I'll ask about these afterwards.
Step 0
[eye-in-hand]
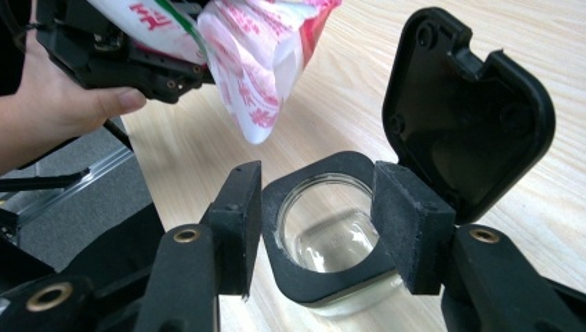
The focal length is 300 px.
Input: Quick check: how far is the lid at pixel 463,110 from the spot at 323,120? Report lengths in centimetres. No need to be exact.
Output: 20 cm.
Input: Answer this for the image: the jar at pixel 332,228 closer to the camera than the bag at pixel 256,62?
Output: No.
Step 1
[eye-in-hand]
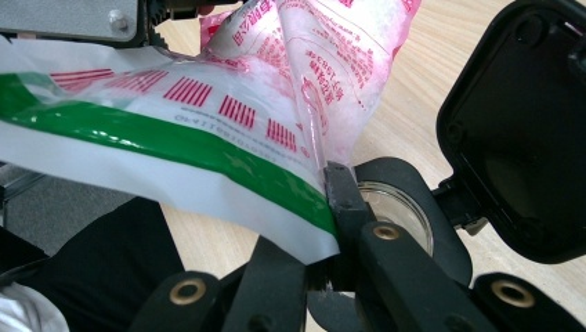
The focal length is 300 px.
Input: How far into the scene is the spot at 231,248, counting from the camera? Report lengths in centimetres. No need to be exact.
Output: 24 cm.
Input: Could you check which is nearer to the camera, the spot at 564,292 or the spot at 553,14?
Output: The spot at 553,14.
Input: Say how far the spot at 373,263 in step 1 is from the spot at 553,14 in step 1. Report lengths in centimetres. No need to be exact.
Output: 9 cm.
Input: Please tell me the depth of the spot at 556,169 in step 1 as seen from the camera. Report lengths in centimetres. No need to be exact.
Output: 10 cm.
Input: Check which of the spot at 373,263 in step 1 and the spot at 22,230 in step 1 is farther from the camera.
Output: The spot at 22,230 in step 1.
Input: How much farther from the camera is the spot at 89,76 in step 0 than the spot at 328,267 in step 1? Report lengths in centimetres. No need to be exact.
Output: 12 cm.
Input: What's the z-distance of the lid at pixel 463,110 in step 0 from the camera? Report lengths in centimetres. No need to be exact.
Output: 11 cm.
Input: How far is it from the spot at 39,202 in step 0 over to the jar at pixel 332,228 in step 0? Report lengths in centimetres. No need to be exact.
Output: 166 cm.
